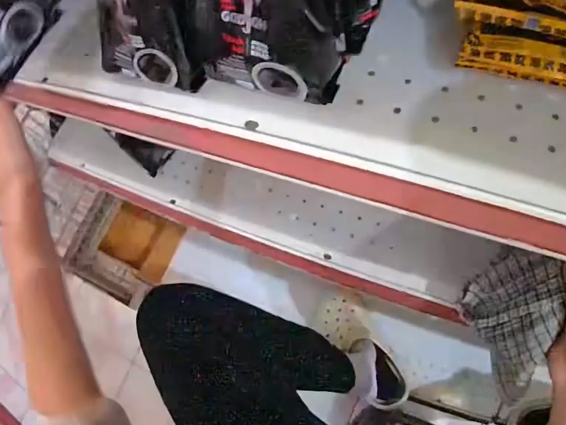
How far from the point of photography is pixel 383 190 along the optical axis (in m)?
0.27

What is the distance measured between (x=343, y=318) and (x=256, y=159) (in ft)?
1.95

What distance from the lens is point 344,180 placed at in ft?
0.91

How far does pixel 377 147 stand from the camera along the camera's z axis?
268mm

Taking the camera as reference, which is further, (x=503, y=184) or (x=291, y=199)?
(x=291, y=199)

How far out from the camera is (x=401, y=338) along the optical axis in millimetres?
851

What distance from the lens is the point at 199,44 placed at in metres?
0.28

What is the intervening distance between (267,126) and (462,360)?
2.360 feet

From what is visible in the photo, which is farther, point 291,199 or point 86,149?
point 86,149

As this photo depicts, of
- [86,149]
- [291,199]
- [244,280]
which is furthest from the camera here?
[244,280]

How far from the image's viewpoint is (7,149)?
0.869 feet

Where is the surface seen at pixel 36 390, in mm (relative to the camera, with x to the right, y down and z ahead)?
(-208, 155, 322)

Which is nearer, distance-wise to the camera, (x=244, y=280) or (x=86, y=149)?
(x=86, y=149)

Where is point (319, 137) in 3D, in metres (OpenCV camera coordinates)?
(0.023, -0.047, 0.280)

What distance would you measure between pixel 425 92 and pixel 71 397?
0.36m

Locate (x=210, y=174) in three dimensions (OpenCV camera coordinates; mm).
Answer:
(-101, -52, 620)

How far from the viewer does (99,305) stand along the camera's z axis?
1194mm

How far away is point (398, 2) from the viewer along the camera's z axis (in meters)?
0.31

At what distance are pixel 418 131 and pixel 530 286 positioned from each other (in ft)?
0.74

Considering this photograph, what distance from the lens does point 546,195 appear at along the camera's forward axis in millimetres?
226

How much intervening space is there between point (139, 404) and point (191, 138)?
0.94 m

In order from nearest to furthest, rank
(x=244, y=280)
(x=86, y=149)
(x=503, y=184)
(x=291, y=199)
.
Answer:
1. (x=503, y=184)
2. (x=291, y=199)
3. (x=86, y=149)
4. (x=244, y=280)

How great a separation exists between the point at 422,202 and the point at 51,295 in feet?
0.90
